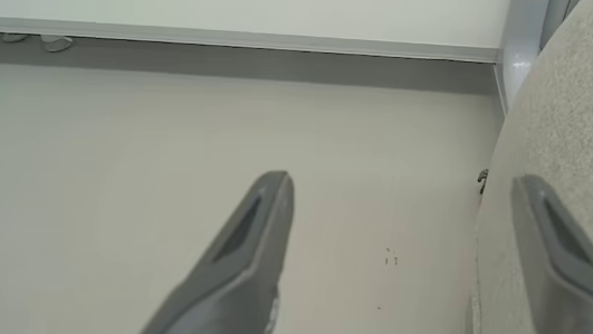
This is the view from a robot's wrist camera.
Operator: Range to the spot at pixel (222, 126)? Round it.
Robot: 0.65 metres
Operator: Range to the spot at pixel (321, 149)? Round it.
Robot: 0.61 metres
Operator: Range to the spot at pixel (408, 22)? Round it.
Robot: 0.60 metres
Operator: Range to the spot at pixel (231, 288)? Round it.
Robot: 0.09 metres
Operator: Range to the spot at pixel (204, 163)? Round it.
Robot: 0.61 metres
